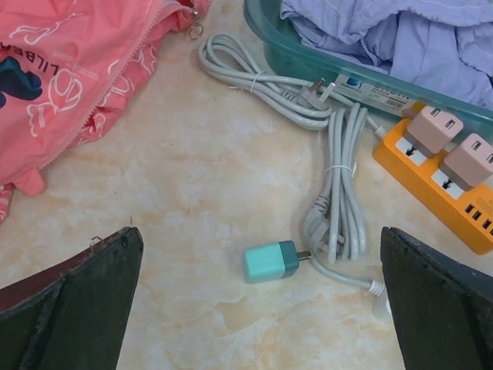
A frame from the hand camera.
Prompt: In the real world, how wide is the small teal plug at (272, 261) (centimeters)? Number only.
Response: 3.1

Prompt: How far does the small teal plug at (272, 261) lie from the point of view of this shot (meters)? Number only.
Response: 0.353

